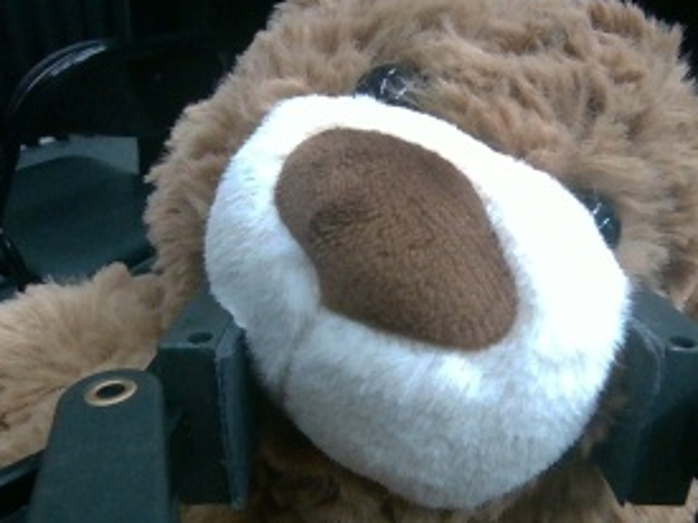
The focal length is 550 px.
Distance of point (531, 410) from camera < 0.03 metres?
No
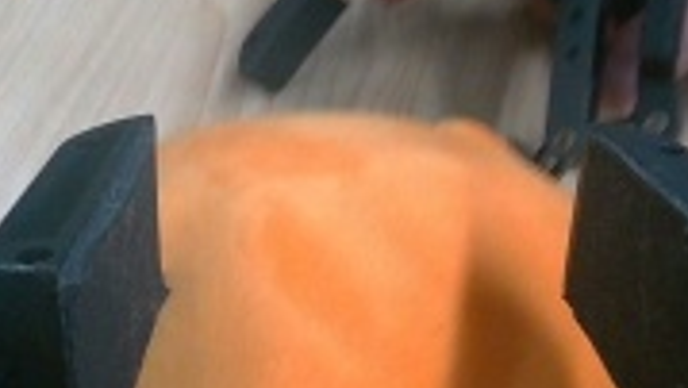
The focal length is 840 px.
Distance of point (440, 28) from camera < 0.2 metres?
No
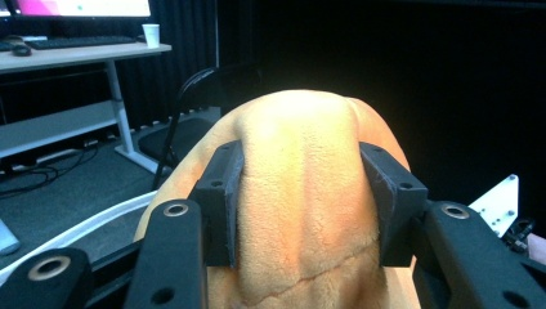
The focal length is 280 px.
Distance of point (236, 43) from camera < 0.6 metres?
No
